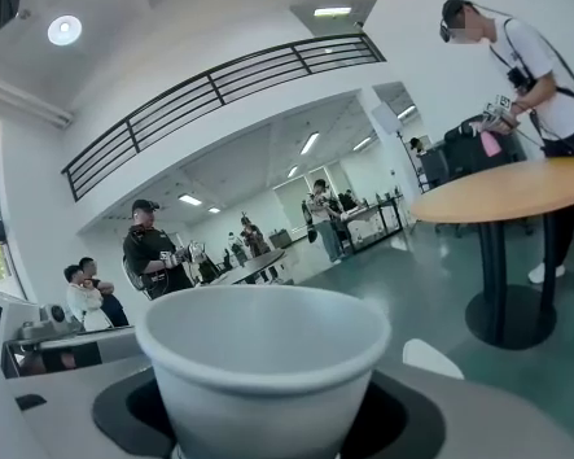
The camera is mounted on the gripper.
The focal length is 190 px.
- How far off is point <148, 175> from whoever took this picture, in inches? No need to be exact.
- Depth: 95 in.
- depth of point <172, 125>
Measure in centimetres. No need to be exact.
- The camera is 260 cm from point <172, 125>.
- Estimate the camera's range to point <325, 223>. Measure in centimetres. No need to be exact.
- Close to 351 cm.
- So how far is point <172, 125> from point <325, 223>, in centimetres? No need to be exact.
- The distance is about 300 cm.
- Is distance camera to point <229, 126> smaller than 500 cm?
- yes
